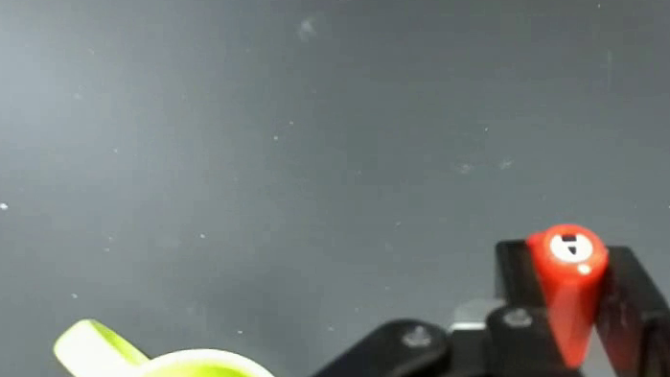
Figure out whether point column 131, row 213 or point column 435, row 335 is nearer the camera.
Answer: point column 435, row 335
Depth reading at point column 40, row 111?
Answer: 410 millimetres
Depth estimate for point column 519, row 173, please.
Answer: 431 millimetres
From the camera, how far is point column 665, row 116?
Answer: 452 millimetres
